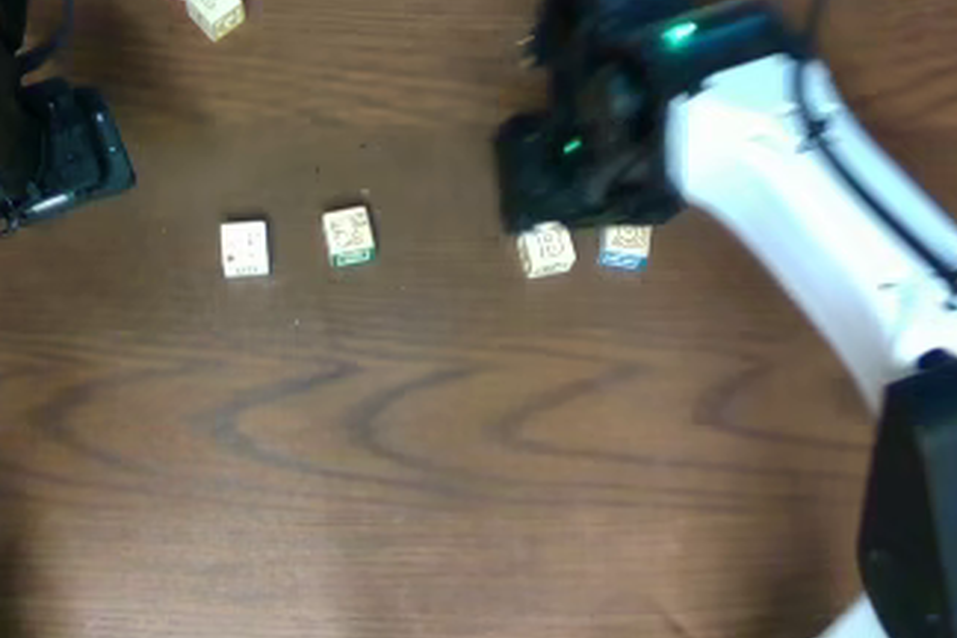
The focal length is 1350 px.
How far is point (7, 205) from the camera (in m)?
0.72
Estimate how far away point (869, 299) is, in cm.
49.3
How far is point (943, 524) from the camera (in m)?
0.45
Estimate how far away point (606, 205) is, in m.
0.77
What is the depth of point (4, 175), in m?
0.68
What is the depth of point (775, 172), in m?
0.55
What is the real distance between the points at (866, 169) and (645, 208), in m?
0.25
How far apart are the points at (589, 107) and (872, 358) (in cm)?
27.3
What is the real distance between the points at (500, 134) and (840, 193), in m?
0.29
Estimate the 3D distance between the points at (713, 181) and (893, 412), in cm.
15.6
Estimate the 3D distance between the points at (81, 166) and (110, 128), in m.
0.04
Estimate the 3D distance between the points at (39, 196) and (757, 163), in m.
0.37
